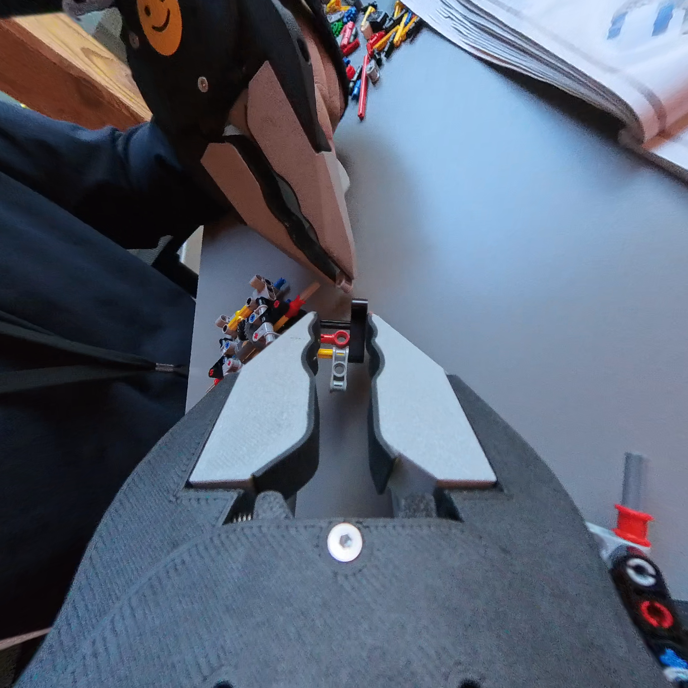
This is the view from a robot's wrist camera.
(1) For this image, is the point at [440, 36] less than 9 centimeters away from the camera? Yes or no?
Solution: No
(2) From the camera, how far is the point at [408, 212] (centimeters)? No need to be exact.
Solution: ~17 centimeters
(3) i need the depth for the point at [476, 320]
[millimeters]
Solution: ~132 millimeters
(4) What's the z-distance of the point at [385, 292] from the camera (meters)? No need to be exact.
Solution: ~0.17 meters
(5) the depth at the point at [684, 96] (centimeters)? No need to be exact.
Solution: ~10 centimeters
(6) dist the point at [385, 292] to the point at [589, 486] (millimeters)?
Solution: ~120 millimeters
